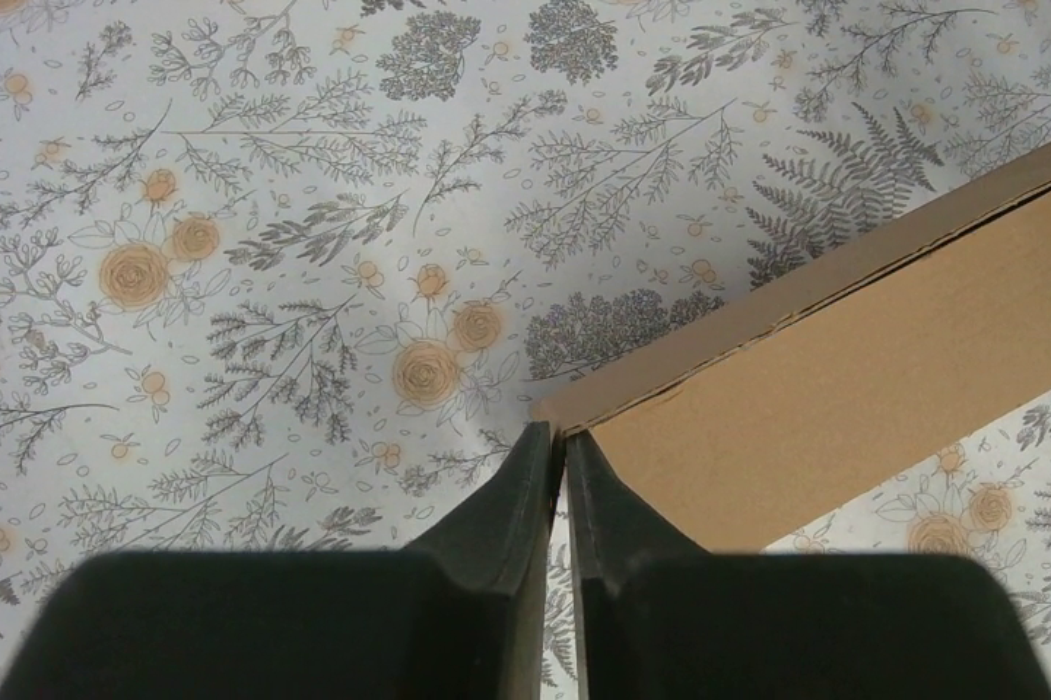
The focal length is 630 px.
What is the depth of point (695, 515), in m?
0.188
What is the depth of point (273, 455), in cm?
36.1
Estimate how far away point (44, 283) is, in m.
0.364
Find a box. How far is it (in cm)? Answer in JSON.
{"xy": [771, 409], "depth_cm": 18.9}
